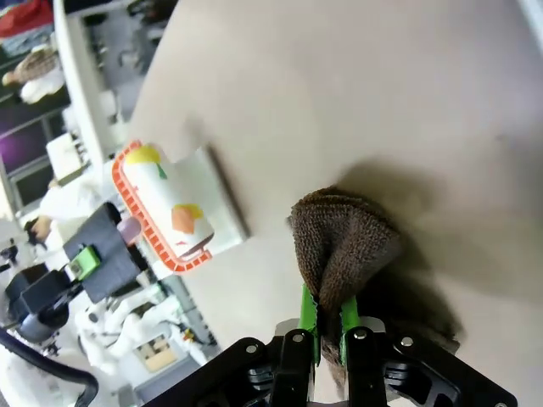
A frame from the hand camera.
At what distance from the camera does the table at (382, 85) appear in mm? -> Approximately 135 mm
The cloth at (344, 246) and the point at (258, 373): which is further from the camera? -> The cloth at (344, 246)
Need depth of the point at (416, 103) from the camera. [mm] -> Approximately 126 mm
